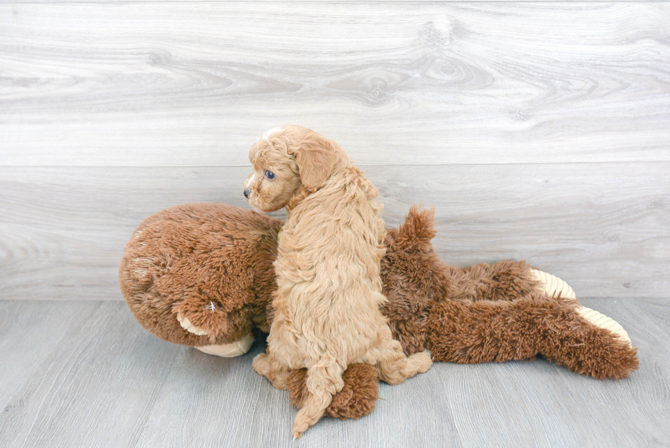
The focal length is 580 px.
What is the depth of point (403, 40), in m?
0.70
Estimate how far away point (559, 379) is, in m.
0.64
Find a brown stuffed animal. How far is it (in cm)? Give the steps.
Location: (422, 306)
Edge pixels: (123, 269), (627, 338)
Apparent size = √((627 − 123)² + (338 − 269)²) = 509 px
True size ≈ 57.5 cm
Distance = focal length × true size / apparent size = 580 × 57.5 / 509 = 65.5 cm
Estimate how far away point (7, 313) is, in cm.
78.3
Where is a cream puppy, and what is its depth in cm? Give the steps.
Location: (323, 268)
Edge pixels: (301, 128), (320, 416)
Apparent size = √((320 − 301)² + (416 − 128)²) = 289 px
True size ≈ 29.3 cm
Distance = focal length × true size / apparent size = 580 × 29.3 / 289 = 58.8 cm
